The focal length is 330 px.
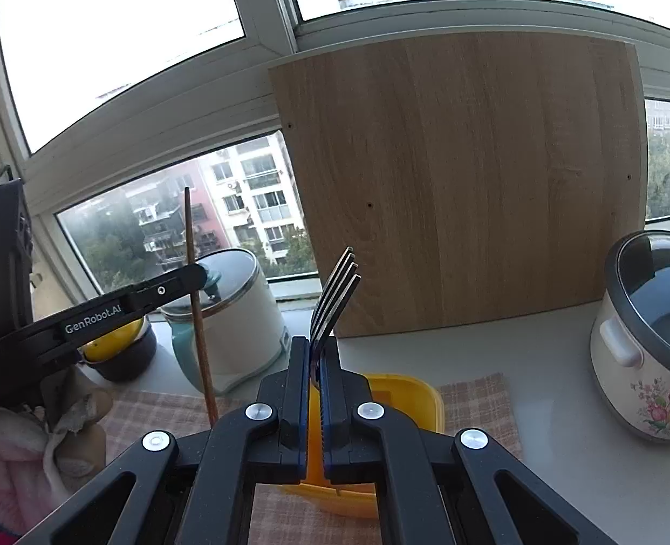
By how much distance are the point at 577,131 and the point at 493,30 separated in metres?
0.171

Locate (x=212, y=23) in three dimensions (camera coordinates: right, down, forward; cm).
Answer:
(-17.4, -36.3, 35.9)

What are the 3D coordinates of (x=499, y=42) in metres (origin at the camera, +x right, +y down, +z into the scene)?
(0.208, -0.276, 0.298)

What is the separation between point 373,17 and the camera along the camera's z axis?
360 millimetres

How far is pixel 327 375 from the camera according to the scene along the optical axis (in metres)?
0.096

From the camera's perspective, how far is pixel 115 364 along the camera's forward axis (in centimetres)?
48.5

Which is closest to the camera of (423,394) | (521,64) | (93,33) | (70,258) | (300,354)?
(300,354)

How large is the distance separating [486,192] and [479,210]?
0.085ft

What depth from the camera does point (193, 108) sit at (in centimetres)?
40.6

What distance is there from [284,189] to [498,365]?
43.6 cm

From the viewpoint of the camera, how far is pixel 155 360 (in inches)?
22.20

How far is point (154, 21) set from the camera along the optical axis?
1.161ft

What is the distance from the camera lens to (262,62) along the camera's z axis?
1.212 feet

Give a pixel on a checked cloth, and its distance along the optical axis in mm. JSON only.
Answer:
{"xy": [477, 398], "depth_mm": 371}

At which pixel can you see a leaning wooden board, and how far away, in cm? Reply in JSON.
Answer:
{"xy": [460, 182], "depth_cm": 38.9}

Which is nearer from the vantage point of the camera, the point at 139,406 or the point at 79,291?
the point at 139,406

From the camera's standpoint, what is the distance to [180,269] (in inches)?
7.78

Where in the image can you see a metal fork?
(334, 293)

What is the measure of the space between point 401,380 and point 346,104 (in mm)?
312

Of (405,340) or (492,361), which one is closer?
(492,361)
